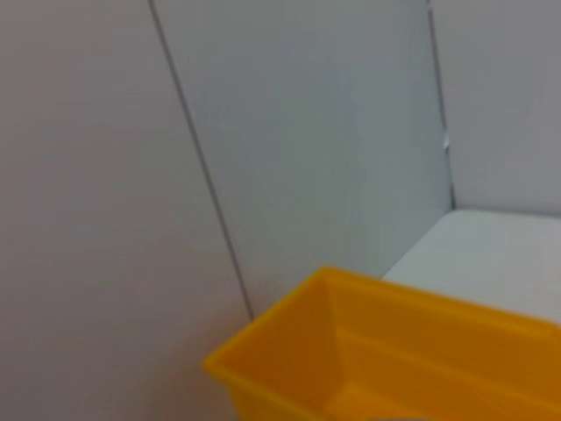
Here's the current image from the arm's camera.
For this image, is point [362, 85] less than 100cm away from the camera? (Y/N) Y
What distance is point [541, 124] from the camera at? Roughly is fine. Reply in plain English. Point [541, 124] sits 62cm from the camera.
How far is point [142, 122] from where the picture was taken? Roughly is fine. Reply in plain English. In this image, the depth of point [142, 122] is roughly 37cm.
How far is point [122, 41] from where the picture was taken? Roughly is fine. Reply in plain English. The depth of point [122, 41] is 35cm.
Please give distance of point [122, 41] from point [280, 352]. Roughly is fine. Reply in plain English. The straight-line distance between point [122, 41] and point [280, 352] is 25cm.
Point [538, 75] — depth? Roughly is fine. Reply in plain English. The range from the camera to point [538, 75] is 60cm.
